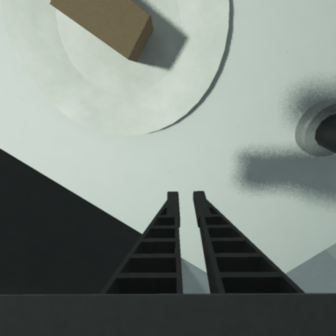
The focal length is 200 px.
Operator: Distance of the spot at pixel [231, 8] relative to the plate at [114, 79] in inches? Answer in JSON.
Robot: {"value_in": 6.9}
Operator: What's the camera depth reading for the plate at [114, 79] in inches? Answer in JSON.
Robot: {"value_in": 10.8}
Operator: From the camera, how far is the spot at pixel [92, 0] in inches? Answer in JSON.
Robot: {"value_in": 6.9}
Operator: In this picture, how far from the camera is the box at [111, 22] in inches? Answer in JSON.
Robot: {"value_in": 7.2}
Operator: Say the depth of the spot at pixel [231, 8]. I need it in inches. Answer in JSON.
Robot: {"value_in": 9.7}
Operator: Looking at this photo, what's the depth of the spot at pixel [295, 73] in inches? Answer in JSON.
Robot: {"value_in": 11.1}
Operator: For this image, determine the depth of the spot at pixel [80, 233]. I need it in inches. Answer in JSON.
Robot: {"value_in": 24.1}
Operator: How far is the spot at pixel [92, 0] from the box at [111, 22] in inches? Answer in JSON.
Robot: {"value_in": 0.9}
